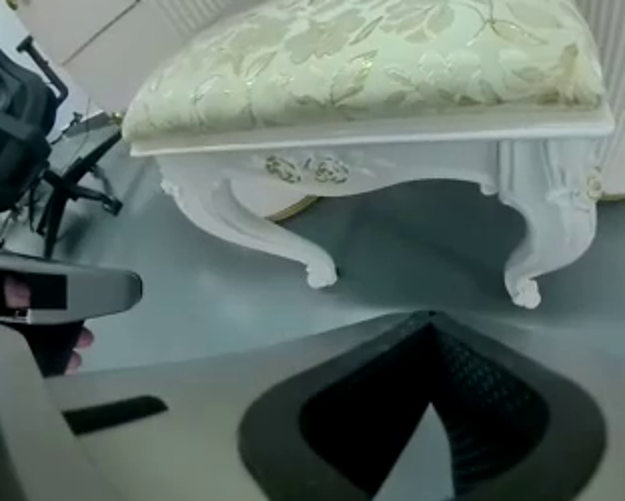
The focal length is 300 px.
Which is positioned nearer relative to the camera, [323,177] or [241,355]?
[323,177]

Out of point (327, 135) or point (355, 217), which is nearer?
point (327, 135)

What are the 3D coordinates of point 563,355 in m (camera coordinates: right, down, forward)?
(0.317, 0.167, 0.320)

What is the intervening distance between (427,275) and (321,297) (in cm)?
18.8

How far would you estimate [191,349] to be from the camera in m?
0.660

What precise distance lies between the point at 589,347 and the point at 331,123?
1.458ft

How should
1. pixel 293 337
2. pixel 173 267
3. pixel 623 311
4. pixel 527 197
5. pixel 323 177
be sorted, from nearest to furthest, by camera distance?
1. pixel 527 197
2. pixel 323 177
3. pixel 623 311
4. pixel 293 337
5. pixel 173 267

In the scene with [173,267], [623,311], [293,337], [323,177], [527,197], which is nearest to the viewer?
[527,197]

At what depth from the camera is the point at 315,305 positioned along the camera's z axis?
0.553 m

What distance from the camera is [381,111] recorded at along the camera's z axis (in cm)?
10.9

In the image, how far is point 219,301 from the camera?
2.197ft

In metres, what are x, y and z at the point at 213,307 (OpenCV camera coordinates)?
(-0.204, 0.119, 0.670)

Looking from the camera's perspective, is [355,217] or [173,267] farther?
[173,267]

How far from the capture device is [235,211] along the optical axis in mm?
348

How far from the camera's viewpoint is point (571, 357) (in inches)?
12.28

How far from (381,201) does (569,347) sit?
0.403 metres

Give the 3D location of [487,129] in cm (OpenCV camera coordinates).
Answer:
(6.2, -4.3, 9.0)

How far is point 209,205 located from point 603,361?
0.517 m

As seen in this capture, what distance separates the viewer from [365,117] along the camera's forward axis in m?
0.115

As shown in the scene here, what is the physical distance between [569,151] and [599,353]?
38.7 cm

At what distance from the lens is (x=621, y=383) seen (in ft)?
0.856

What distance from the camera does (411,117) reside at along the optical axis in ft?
0.344

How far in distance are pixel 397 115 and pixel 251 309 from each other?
560 mm
